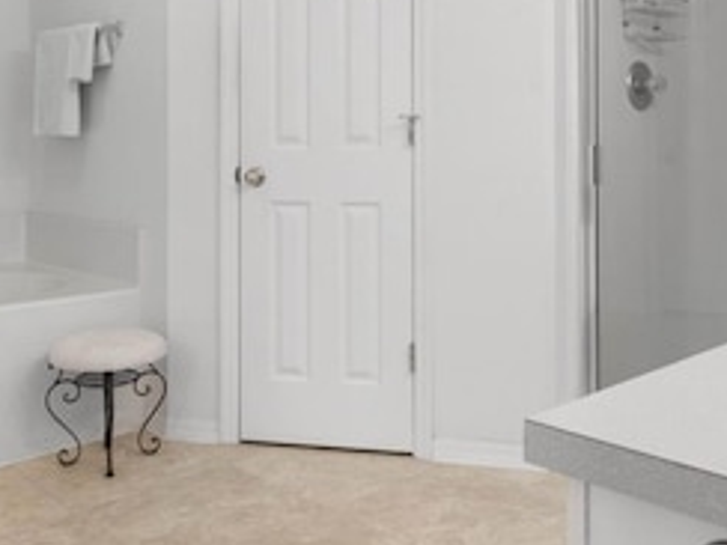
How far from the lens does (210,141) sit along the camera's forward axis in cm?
302

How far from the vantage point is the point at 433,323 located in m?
2.91

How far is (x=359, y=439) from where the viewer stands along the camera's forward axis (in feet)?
9.86

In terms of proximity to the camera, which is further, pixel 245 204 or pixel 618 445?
pixel 245 204

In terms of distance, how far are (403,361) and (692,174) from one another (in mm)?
1123

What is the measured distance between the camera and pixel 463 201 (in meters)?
2.84

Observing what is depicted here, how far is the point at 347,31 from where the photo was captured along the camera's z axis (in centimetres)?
286

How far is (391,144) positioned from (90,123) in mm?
1286

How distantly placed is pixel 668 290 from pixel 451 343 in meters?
0.76

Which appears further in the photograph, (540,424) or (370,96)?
(370,96)

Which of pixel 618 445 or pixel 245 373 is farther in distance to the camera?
pixel 245 373

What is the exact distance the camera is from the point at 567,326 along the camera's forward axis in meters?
2.87

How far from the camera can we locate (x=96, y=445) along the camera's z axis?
10.2 ft

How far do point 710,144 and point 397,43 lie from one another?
106 centimetres

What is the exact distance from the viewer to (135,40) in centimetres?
314

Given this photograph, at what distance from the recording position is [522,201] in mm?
2788

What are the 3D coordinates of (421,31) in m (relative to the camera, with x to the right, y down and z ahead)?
(0.19, -0.78, 2.80)

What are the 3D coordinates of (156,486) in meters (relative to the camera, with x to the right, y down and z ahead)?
(-0.60, 0.61, 2.74)

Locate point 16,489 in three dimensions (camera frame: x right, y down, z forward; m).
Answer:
(-1.01, 0.62, 2.74)

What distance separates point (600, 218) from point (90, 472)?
178cm

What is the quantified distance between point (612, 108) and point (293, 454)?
1519 millimetres
